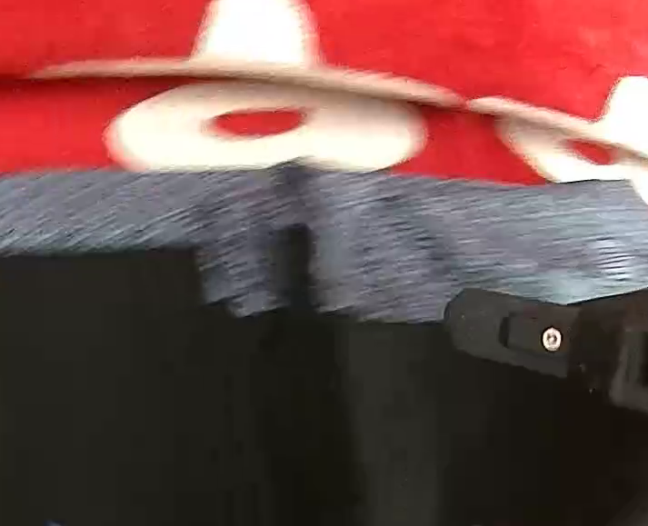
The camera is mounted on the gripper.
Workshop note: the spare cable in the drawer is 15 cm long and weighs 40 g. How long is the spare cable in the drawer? 15 cm
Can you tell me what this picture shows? A blurry close-up shows red fabric with cream hat-like shapes above a streaky grey-blue band and a large dark area, with a black gripper part at the right.
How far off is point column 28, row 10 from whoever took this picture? 7.8 inches
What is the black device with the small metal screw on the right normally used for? It looks like a gripper finger, which is normally used for grasping and holding objects.
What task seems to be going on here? It isn't clear, but a gripper seems to be moving near some patterned red fabric.
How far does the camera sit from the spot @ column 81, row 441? 6.4 inches
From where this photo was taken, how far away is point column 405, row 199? 8.8 inches
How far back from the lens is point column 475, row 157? 11.3 inches
